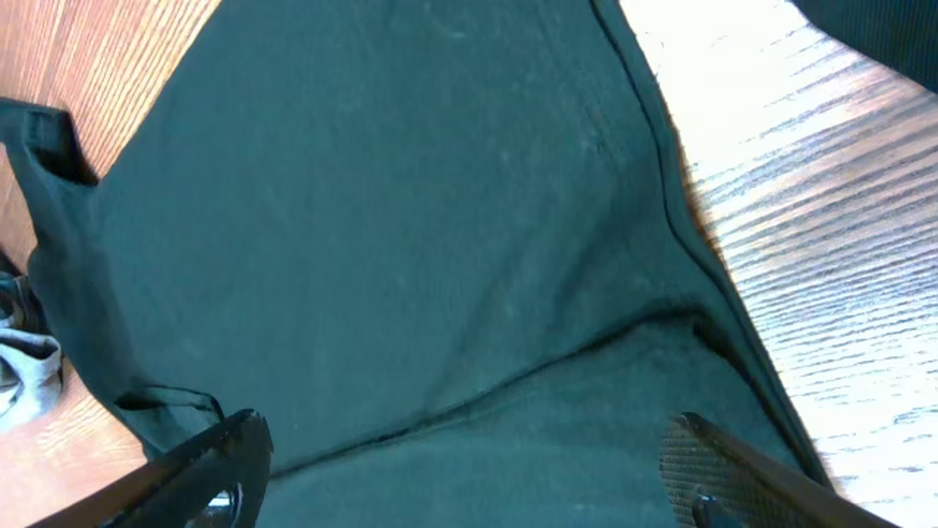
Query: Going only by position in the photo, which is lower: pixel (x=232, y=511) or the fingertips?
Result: Pixel (x=232, y=511).
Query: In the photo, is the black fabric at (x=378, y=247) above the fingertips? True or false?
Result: True.
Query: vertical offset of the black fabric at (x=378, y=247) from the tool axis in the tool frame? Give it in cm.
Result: Down: 2.4 centimeters.
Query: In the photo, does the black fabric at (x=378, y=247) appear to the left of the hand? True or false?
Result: True.
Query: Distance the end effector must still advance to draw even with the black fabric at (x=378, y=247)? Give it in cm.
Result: 15.4 centimeters.
